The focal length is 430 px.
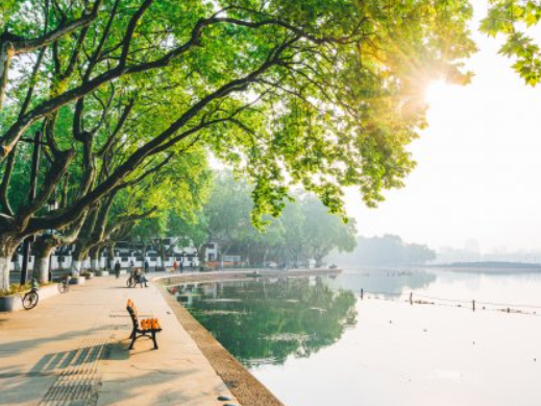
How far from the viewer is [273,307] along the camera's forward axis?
30.6 meters

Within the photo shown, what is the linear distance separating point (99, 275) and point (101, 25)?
107 ft

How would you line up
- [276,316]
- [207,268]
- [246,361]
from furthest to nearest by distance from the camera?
1. [207,268]
2. [276,316]
3. [246,361]

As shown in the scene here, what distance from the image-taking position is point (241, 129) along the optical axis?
18.4 metres

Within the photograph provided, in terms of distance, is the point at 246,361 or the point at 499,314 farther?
the point at 499,314

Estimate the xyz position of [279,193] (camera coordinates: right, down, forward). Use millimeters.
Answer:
(337, -328, 15167)

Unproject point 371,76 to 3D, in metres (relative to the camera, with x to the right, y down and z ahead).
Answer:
(2.51, -3.13, 10.66)

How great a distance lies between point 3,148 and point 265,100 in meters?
9.00

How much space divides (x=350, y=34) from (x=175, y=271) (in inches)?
1958

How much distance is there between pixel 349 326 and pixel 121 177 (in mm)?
15587

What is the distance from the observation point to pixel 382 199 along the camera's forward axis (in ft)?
42.1

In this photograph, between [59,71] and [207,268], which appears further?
[207,268]

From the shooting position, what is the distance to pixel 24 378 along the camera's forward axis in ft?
25.9

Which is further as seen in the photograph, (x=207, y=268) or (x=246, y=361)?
(x=207, y=268)

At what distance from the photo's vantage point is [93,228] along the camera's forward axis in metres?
29.5

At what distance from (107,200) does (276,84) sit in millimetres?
16418

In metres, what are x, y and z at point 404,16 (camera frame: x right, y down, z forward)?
(2.73, -3.79, 8.69)

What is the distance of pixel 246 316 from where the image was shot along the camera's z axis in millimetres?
25780

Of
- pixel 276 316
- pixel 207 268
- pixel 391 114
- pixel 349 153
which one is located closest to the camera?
pixel 391 114

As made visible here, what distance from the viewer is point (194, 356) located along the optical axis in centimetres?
1048

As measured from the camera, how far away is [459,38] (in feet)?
28.1

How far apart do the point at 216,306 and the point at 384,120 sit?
22.1 m

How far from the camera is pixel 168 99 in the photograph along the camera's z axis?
20.8m
